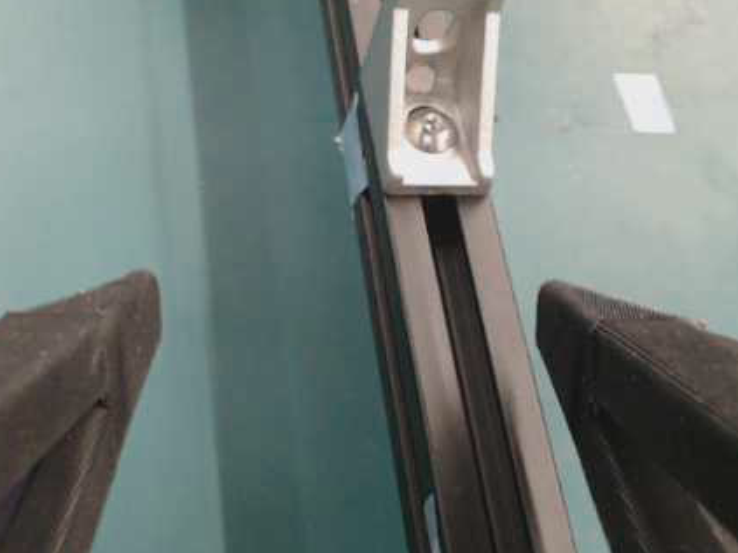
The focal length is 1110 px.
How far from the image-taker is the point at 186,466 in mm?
193

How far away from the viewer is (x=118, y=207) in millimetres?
219

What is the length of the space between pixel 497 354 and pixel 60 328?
0.069m

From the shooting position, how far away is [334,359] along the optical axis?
0.210 meters

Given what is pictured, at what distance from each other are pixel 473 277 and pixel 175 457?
61 millimetres

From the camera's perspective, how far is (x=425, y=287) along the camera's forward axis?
0.588 feet

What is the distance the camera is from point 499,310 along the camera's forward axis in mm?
179

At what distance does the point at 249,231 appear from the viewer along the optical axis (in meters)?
0.222

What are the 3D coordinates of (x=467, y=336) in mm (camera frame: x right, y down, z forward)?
(16, 10, 179)

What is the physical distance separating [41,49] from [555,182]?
11.5 cm

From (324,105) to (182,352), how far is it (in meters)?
0.069

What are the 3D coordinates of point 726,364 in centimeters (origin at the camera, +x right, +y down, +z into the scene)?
(3.7, 0.9, 11.7)

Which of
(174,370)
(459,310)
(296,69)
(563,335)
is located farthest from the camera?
(296,69)

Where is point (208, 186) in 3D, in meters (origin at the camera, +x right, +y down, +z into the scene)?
(-0.033, -0.018, 0.226)

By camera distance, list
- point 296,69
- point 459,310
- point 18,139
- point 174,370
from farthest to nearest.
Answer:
point 296,69 → point 18,139 → point 174,370 → point 459,310

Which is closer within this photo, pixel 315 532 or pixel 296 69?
pixel 315 532

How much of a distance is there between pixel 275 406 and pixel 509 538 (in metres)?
0.058

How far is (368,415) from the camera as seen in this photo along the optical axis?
0.205m

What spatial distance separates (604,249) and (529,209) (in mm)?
18

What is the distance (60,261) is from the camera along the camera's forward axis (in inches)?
8.25

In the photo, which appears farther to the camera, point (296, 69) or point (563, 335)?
point (296, 69)

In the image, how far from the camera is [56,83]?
0.232 meters
